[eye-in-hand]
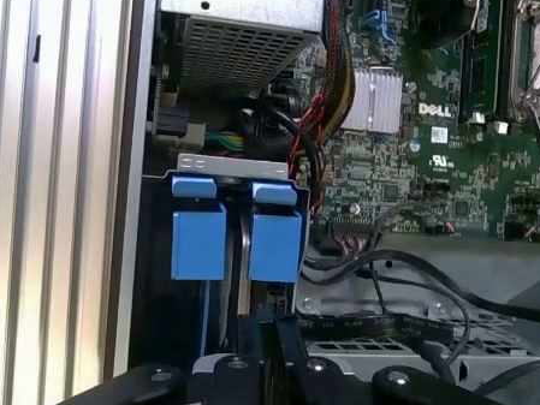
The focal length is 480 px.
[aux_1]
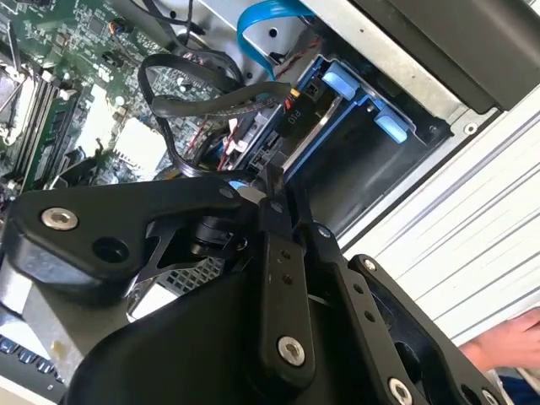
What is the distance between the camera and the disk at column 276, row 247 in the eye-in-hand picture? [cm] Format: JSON {"result_cm": 18.8}
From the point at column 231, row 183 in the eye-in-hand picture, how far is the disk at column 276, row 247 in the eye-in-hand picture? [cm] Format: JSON {"result_cm": 3.1}
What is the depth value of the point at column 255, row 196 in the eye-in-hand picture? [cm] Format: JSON {"result_cm": 18.3}
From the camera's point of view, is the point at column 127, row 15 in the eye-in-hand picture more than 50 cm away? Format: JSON {"result": false}
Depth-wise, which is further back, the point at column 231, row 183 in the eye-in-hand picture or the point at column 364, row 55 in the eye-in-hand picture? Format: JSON {"result": "point at column 364, row 55 in the eye-in-hand picture"}
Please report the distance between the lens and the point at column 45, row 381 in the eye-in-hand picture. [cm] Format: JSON {"result_cm": 31.1}
